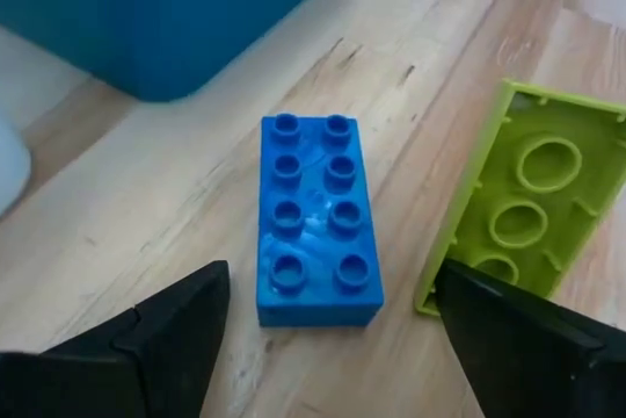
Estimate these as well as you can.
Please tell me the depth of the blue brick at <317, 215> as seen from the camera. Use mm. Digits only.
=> 104
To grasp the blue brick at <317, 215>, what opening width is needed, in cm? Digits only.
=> 3.2
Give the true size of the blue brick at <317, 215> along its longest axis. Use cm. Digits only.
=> 6.6
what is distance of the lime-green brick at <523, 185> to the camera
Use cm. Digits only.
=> 9.0
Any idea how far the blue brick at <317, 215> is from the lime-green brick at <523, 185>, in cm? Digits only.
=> 5.2
